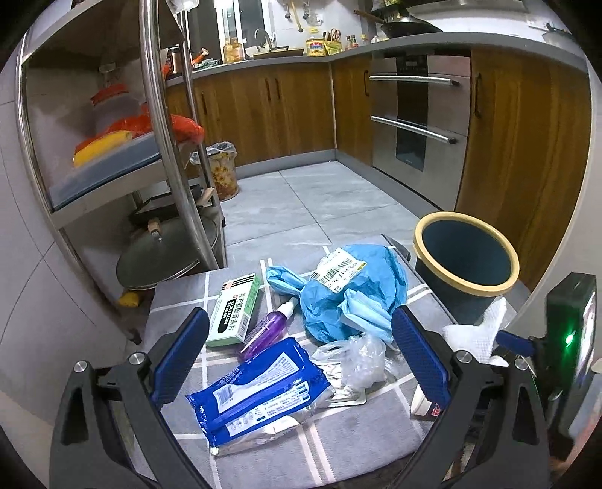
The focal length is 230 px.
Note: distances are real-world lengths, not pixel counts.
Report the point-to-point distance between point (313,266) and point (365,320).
18.1 cm
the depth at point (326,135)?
150.3 cm
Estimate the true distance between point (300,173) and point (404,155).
75.0 cm
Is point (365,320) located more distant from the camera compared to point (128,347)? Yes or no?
no
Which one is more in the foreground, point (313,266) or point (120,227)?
point (313,266)
